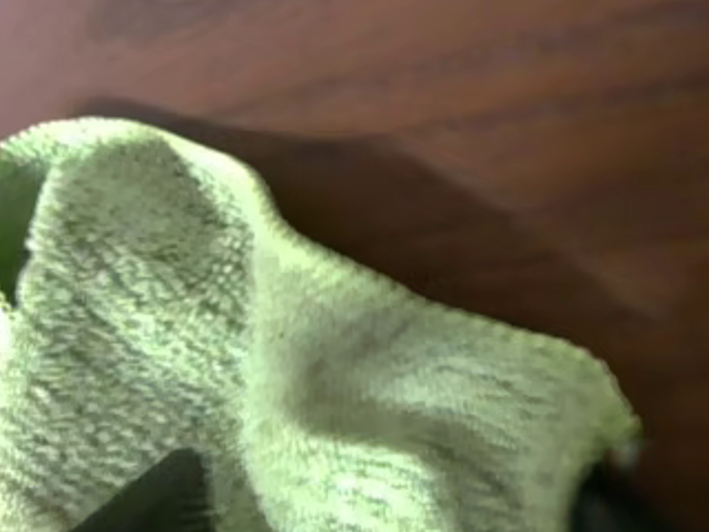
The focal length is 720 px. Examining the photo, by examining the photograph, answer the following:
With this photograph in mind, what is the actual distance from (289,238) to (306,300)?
0.01 m

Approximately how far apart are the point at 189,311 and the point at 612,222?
2.82 inches

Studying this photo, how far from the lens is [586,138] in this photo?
3.81 inches

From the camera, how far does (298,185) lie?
0.13 meters

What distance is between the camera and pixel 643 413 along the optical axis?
91 millimetres

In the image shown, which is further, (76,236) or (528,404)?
(76,236)

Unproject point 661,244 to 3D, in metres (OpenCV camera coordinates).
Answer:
(0.039, -0.003, 0.090)

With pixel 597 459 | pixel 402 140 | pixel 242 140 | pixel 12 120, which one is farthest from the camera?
pixel 12 120

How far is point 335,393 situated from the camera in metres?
0.11

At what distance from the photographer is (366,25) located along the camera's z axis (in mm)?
121

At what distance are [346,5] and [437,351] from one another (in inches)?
2.47

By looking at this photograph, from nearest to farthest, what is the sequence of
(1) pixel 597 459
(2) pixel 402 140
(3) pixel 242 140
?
(1) pixel 597 459, (2) pixel 402 140, (3) pixel 242 140

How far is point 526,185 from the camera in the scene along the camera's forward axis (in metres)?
0.10

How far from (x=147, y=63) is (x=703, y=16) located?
0.12m

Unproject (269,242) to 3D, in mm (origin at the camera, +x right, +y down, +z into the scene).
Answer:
(-14, -4, 123)

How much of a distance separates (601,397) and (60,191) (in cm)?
10.0

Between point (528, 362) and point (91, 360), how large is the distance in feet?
0.24

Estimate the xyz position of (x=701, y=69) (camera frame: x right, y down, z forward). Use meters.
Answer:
(0.044, -0.025, 0.088)

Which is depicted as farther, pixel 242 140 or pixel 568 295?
pixel 242 140

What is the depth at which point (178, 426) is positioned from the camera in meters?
0.12

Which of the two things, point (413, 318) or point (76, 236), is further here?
point (76, 236)

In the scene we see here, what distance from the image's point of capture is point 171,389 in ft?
0.41

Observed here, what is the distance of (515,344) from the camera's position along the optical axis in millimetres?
96
